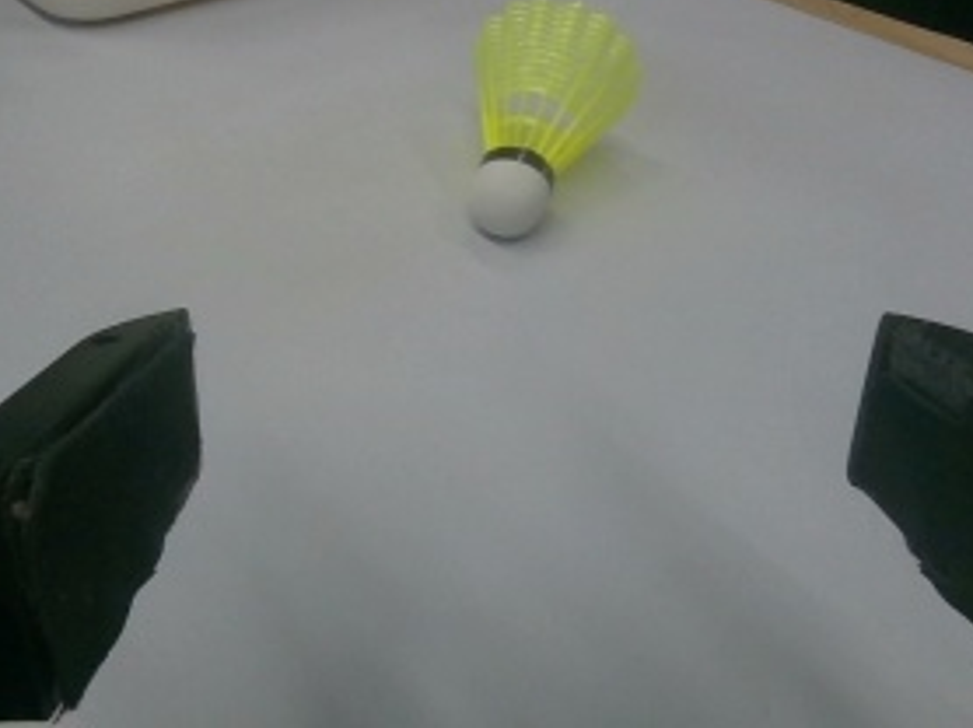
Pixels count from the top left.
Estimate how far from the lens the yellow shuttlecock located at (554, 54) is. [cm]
26.5 centimeters.

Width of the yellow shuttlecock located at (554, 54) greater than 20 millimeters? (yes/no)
Yes.

